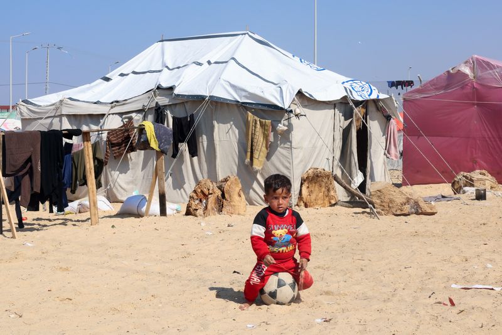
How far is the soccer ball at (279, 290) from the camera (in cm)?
471.1
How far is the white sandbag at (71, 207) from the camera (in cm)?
1139.8
